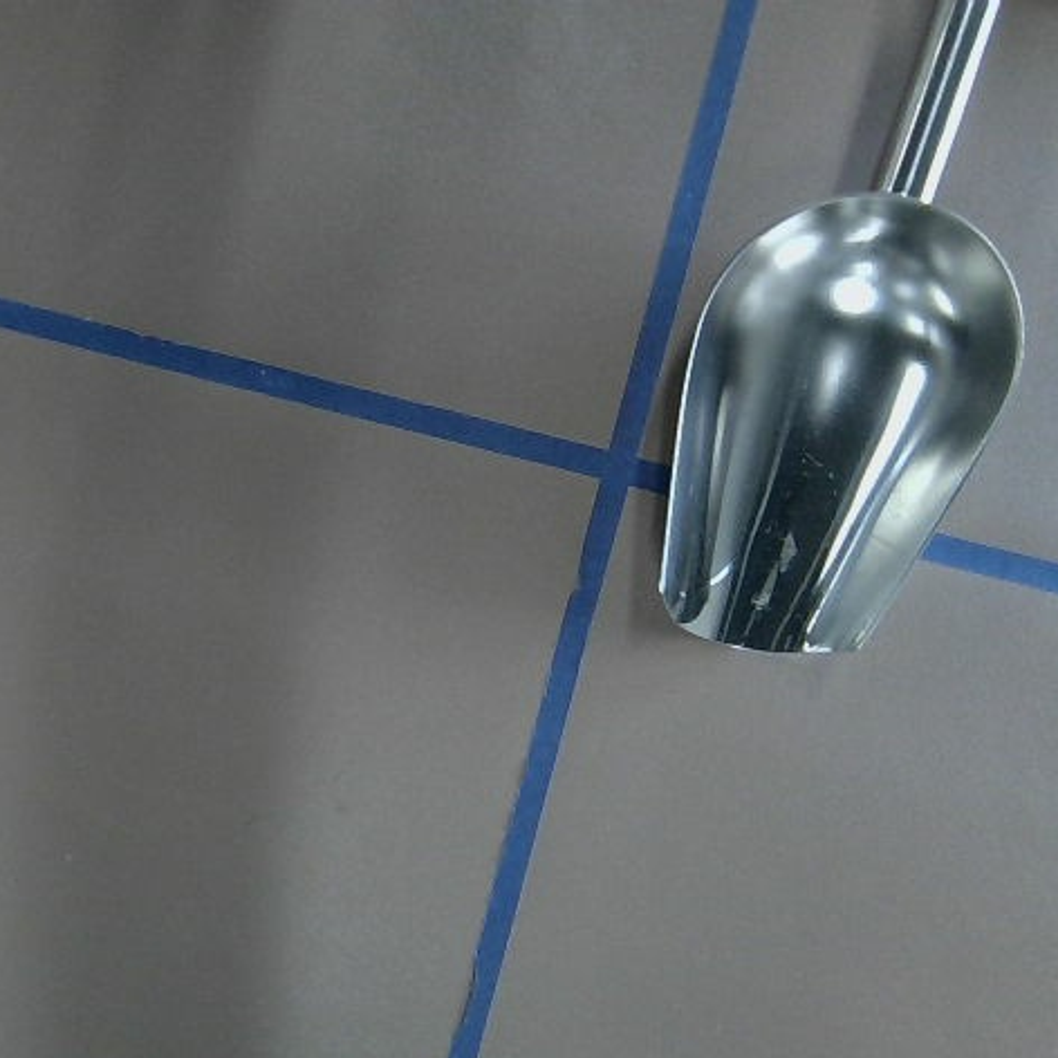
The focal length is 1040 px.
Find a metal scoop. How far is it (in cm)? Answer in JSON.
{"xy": [837, 429], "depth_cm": 32.2}
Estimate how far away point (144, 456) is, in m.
0.355
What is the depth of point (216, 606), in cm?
35.7
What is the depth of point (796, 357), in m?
0.320
